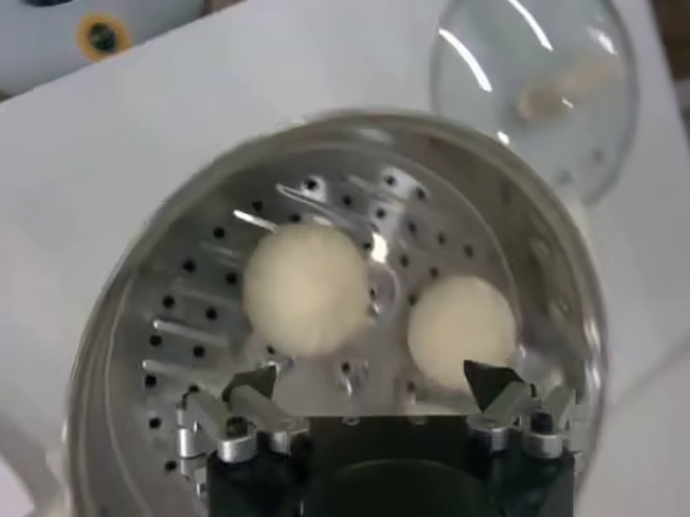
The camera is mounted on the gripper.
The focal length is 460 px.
**Question:** From where this photo was taken, how far away is point (395, 357)? In inches, please. Just the number.
**Answer:** 12.3

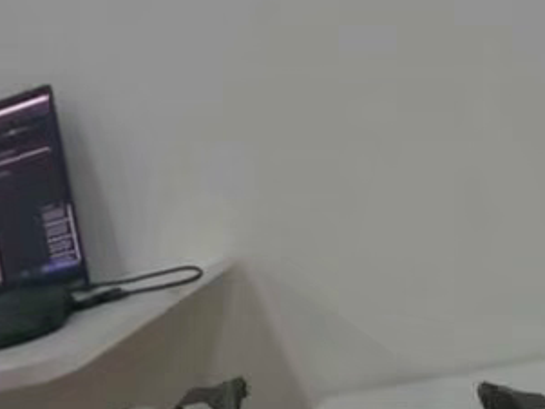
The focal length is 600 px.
**Question:** From where this photo was taken, how far away is point (417, 201)? In inches, please. Just the number.
**Answer:** 26.5

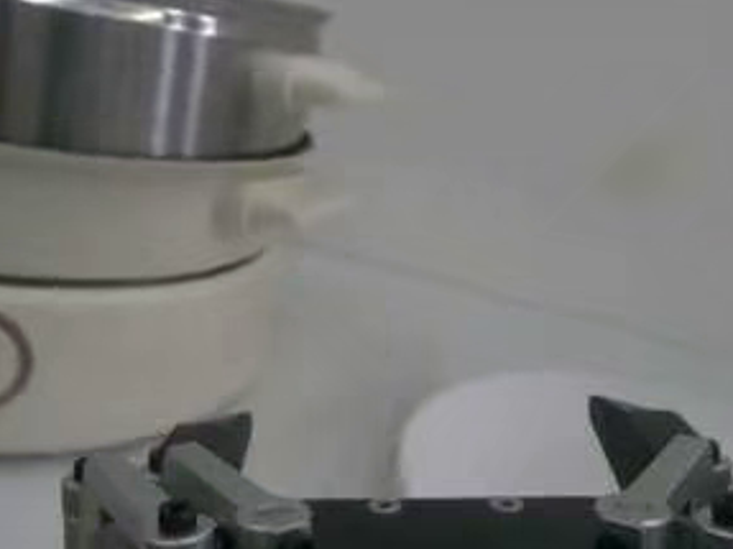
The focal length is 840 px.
**Question:** From where this photo was taken, how far away is point (358, 174)? In inches, please. Just the number.
**Answer:** 30.4

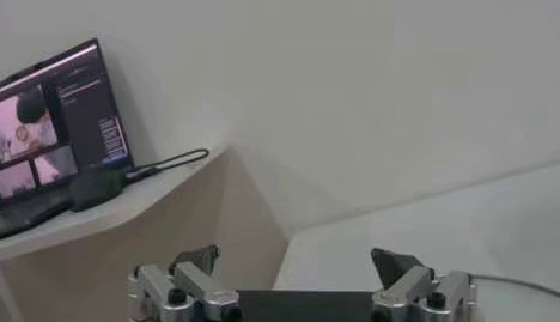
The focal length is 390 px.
**Question:** From where this photo was taken, how far away is point (474, 193)? In inches, please. Just the number.
**Answer:** 24.6

